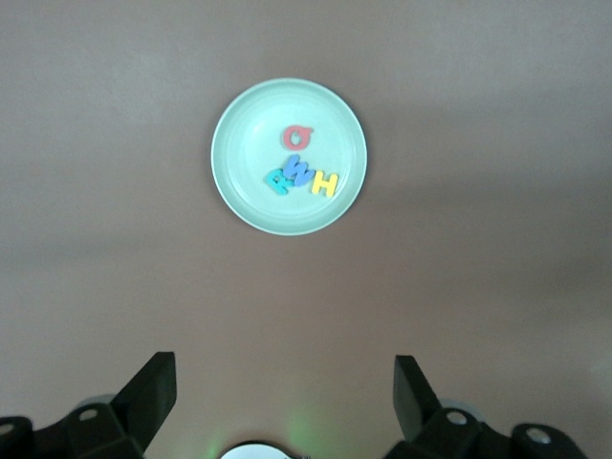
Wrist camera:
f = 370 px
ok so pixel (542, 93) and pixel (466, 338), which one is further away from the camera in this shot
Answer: Pixel (466, 338) is farther.
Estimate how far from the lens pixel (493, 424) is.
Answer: Somewhere near 69.1 centimetres.
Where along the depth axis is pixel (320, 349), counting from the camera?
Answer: That's 61.0 centimetres.
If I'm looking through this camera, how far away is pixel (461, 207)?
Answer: Depth: 53.8 centimetres.
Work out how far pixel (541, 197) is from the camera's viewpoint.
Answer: Maybe 54.1 centimetres.
